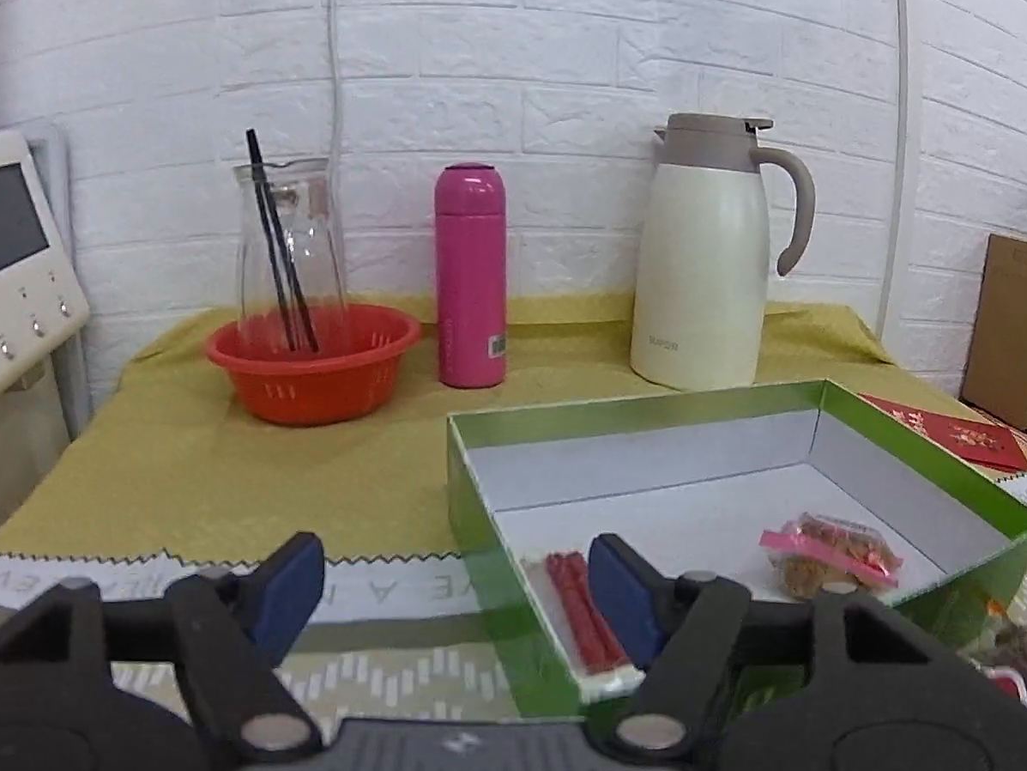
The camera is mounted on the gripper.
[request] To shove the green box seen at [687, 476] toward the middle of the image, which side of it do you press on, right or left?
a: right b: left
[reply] a
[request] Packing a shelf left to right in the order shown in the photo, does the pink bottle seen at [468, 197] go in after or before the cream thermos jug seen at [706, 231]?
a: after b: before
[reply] b
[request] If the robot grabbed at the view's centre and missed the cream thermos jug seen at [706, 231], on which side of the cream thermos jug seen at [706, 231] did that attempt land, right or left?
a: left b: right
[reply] a
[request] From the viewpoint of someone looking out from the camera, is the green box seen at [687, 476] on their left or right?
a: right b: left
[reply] a
